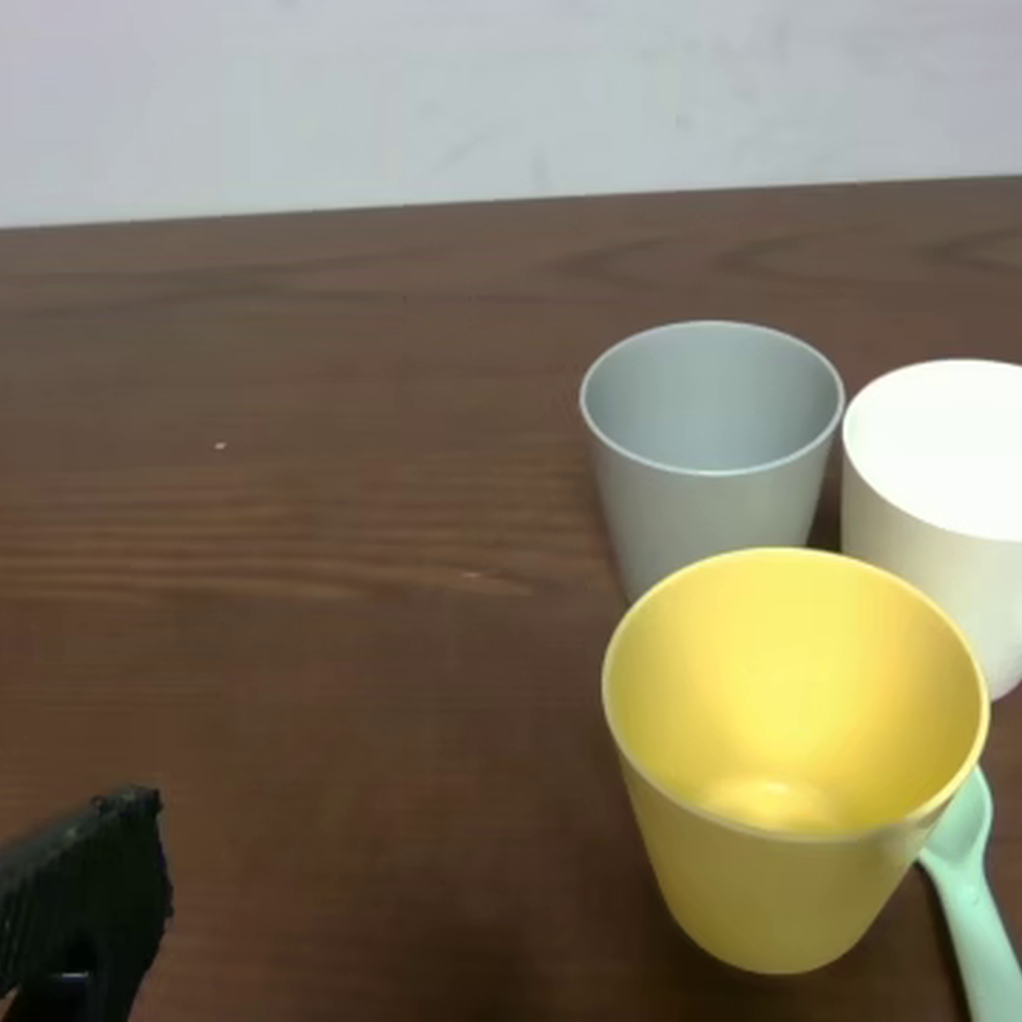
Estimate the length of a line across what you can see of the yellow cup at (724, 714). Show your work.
Real span ≈ 7.3 cm
Edges: (611, 642), (925, 842)
Apparent span = √((925 - 611)² + (842 - 642)²) = 372 px
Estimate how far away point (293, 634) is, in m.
0.32
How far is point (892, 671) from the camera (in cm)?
21.5
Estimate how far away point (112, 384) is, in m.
0.45
